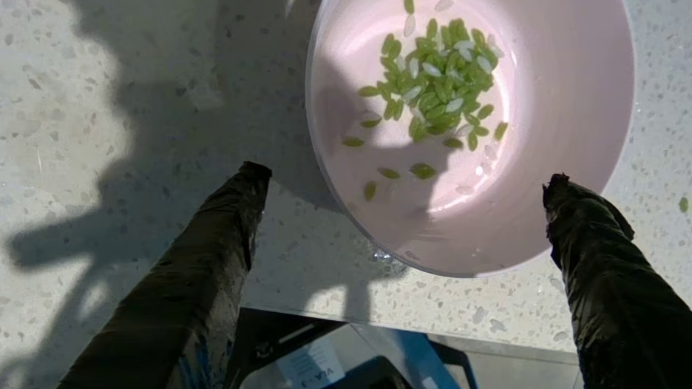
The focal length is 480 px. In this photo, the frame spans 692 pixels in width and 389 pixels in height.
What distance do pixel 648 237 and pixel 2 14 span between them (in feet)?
1.022

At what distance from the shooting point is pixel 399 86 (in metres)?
0.196

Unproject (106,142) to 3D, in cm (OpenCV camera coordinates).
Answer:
(-8.2, -1.8, 16.7)

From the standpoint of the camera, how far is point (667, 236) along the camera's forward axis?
274 mm

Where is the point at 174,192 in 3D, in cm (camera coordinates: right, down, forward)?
(-6.3, 0.0, 17.6)

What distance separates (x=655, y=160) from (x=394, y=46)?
6.75 inches

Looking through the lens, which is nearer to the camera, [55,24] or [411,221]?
[55,24]

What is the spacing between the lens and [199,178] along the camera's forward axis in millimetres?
179

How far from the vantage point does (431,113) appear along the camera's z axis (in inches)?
7.89

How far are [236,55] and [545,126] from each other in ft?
0.418

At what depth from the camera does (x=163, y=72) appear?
0.172 meters

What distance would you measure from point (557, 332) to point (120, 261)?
215 millimetres

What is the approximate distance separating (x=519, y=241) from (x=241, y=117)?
0.377 ft

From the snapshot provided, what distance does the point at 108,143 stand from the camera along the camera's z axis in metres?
0.167

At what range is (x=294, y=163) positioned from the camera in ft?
0.628

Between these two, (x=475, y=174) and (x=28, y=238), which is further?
(x=475, y=174)

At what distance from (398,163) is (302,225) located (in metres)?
0.047

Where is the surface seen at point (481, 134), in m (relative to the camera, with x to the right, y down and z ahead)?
(0.059, -0.026, 0.210)

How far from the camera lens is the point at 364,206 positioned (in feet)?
0.636

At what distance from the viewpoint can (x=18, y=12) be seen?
0.509 feet

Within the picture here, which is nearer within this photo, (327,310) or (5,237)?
(5,237)
